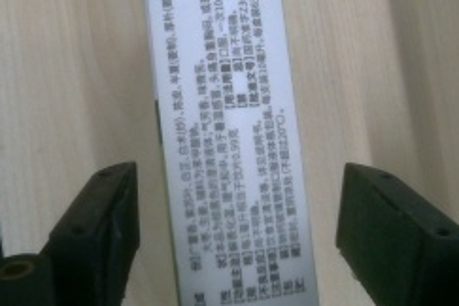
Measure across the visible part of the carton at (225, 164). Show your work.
Physical span ≈ 2.6 cm
Edges: (167, 171), (300, 156)
Apparent span = √((300 - 167)² + (171 - 156)²) = 134 px
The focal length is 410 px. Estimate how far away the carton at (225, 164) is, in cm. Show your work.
Distance from the camera = focal length × physical span / apparent span = 410 × 2.6 / 134 = 8.0 cm
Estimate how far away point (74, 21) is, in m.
0.171
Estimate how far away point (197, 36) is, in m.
0.080
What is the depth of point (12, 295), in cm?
6.0
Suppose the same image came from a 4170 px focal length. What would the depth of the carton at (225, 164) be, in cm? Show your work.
Distance from the camera = focal length × physical span / apparent span = 4170 × 2.6 / 134 = 80.9 cm
